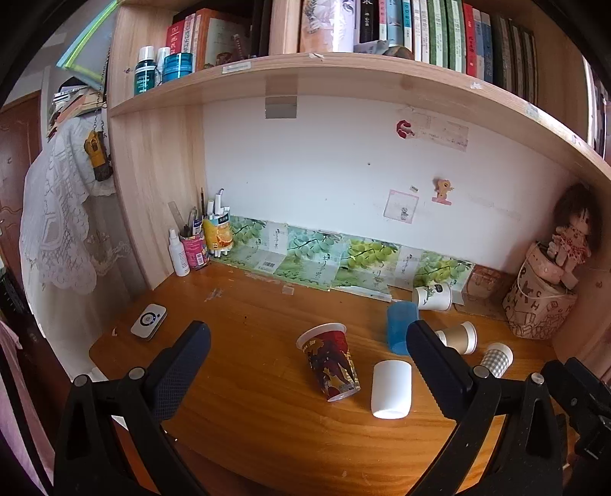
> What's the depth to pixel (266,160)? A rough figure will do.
~556mm
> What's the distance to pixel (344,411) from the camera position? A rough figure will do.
~312mm
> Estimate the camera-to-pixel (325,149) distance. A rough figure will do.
~498mm
